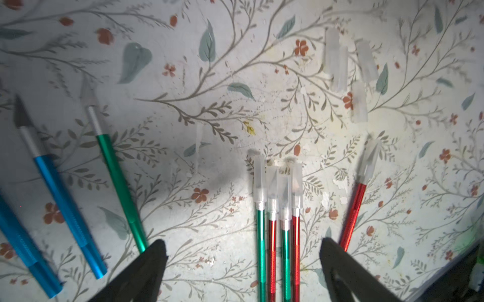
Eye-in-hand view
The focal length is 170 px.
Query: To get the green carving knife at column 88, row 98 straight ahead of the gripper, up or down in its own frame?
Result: Up.
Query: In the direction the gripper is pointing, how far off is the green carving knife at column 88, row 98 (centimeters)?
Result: Approximately 7 cm.
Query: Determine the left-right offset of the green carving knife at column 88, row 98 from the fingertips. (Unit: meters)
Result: Left by 0.12 m.
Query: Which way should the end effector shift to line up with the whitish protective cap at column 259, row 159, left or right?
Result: Right.
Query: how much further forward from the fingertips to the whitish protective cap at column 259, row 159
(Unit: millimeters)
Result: Approximately 73 mm.
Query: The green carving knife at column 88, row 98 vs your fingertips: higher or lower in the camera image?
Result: Higher.
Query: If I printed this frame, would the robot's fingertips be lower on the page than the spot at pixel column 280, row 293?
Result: No.
